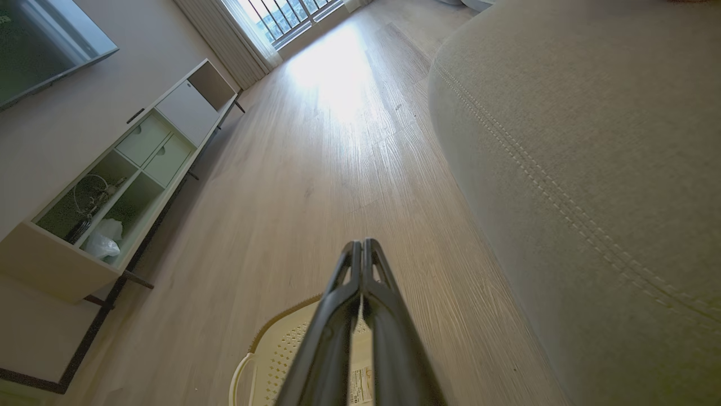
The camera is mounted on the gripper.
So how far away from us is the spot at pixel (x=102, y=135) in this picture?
163 cm

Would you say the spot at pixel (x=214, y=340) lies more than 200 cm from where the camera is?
No

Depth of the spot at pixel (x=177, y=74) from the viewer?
247 cm

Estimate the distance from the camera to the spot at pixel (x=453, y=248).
59 cm

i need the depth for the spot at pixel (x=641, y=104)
17 cm

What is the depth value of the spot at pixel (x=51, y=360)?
109 cm

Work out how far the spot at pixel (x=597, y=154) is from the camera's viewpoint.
17 cm

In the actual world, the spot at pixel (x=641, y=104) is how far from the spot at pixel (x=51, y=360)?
186 cm

